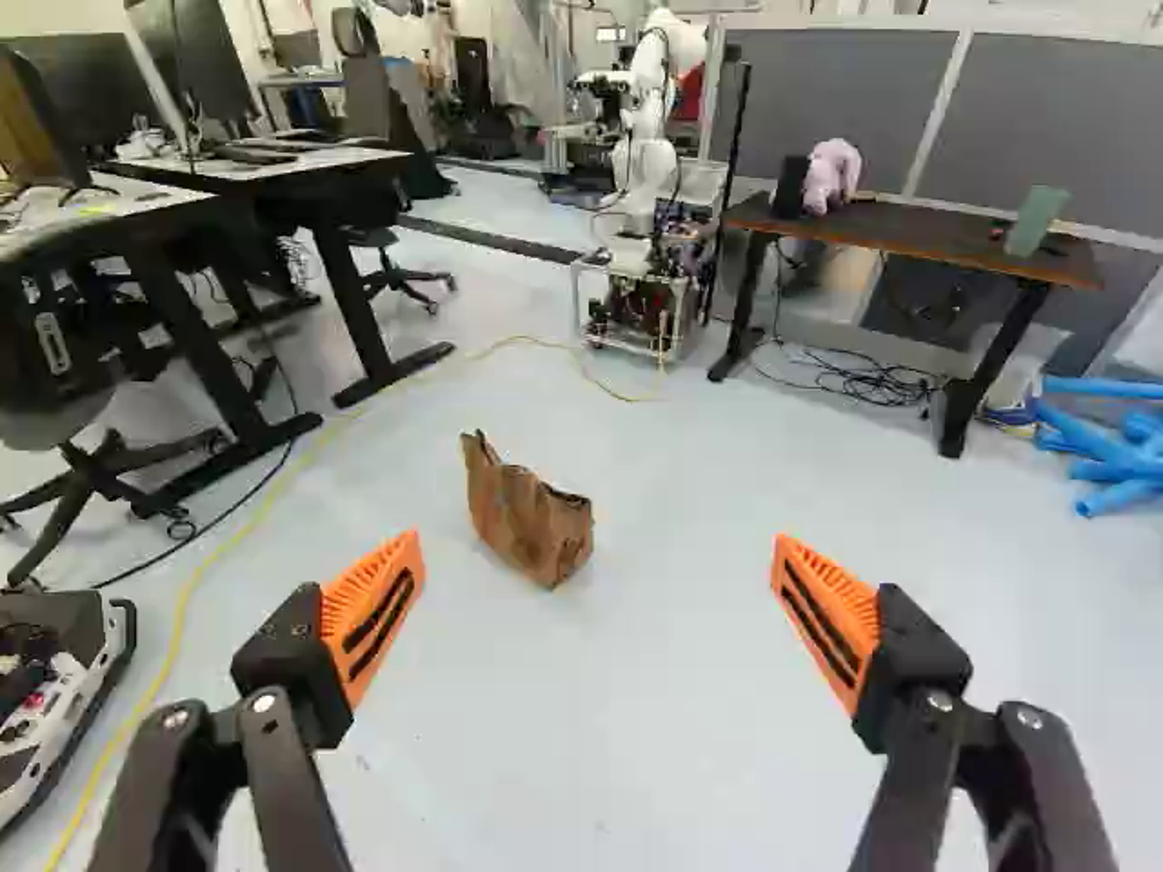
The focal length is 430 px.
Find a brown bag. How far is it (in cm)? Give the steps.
Location: (529, 513)
Edge pixels: (466, 480), (588, 558)
Apparent size = √((588 - 466)² + (558 - 480)²) = 145 px
True size ≈ 36.8 cm
Distance = focal length × true size / apparent size = 430 × 36.8 / 145 = 109.1 cm
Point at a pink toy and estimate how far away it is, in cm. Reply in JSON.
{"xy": [831, 175], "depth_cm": 149.2}
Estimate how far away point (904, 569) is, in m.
1.16
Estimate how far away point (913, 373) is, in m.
1.90
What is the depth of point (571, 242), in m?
3.32
